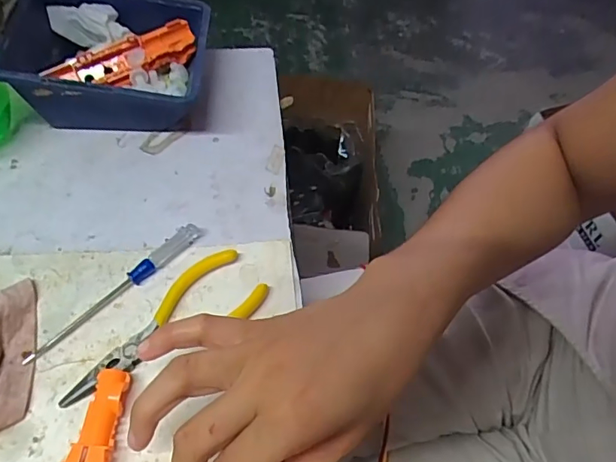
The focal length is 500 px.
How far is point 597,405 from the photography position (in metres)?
0.346

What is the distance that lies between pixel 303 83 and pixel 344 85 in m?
0.075

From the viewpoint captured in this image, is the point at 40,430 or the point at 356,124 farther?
the point at 356,124

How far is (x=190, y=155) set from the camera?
14.95 inches

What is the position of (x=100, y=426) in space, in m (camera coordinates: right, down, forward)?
(-0.108, 0.102, 0.257)

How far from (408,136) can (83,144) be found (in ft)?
3.344

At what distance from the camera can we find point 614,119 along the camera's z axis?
315mm

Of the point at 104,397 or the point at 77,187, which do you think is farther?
the point at 77,187

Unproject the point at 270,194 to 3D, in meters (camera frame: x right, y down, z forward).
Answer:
(-0.027, -0.026, 0.361)

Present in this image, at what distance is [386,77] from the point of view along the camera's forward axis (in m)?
1.369

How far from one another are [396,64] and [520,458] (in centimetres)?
118.9

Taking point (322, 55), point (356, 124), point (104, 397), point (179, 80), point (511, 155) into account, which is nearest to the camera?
point (104, 397)

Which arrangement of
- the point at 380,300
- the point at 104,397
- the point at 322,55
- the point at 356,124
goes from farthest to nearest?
the point at 322,55 → the point at 356,124 → the point at 104,397 → the point at 380,300

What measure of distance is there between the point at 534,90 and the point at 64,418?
143.0 cm

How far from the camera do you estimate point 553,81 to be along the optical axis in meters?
1.417

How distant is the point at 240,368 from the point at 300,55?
1.283 metres

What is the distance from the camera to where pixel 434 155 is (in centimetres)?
127.3

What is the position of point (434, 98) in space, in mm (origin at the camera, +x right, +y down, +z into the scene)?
(339, -356, 1363)

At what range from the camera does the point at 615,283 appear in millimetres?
406

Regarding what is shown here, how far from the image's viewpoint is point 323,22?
1456 mm

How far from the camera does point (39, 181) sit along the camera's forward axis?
0.356 meters

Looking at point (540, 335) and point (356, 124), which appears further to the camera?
point (356, 124)

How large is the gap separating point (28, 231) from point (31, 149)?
0.254 feet
